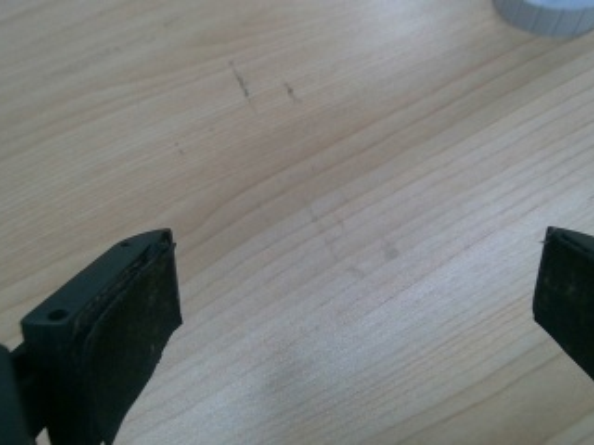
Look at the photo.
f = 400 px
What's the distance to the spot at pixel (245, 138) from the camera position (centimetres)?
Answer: 20.0 cm from the camera.
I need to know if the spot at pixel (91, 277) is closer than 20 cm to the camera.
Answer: Yes.
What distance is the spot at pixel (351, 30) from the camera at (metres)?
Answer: Somewhere near 0.222 m.
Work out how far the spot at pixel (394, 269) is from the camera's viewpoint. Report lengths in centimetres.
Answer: 15.9 cm from the camera.
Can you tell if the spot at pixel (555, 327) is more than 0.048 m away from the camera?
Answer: Yes.
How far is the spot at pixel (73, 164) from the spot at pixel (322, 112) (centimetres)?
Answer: approx 13.0 cm
